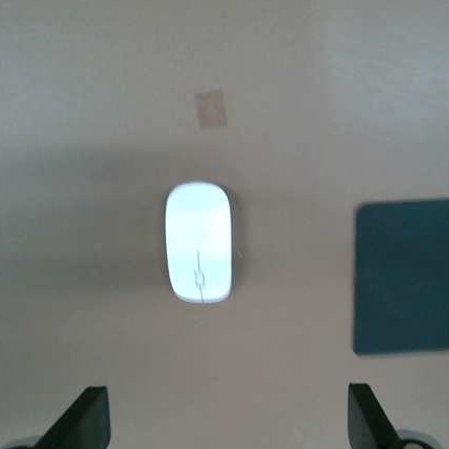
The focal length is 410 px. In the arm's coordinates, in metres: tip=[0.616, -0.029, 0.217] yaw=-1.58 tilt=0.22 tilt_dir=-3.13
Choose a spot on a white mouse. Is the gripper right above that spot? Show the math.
White mouse: at (197, 214)
Going straight down, the gripper lands at: (243, 232)
Gap right in the picture ~ -0.040 m
Gap up in the picture ~ 0.023 m
Picture right, in the arm's axes = (cos(yaw), sin(yaw)) = (cos(-1.58), sin(-1.58)) = (-0.009, -1.000)
Picture up, in the arm's axes = (-sin(yaw), cos(yaw)) = (1.000, -0.009)
Move = gap right * picture right + gap up * picture up = -0.040 * (-0.009, -1.000) + 0.023 * (1.000, -0.009) = (0.023, 0.040) m
Target = tip + move = (0.616, -0.029) + (0.023, 0.040) = (0.639, 0.011) m
Length of the move = sqrt(0.023**2 + 0.040**2) = 0.046 m
Lined up (within 0.02 m)? 0.046 >= 0.02, so no
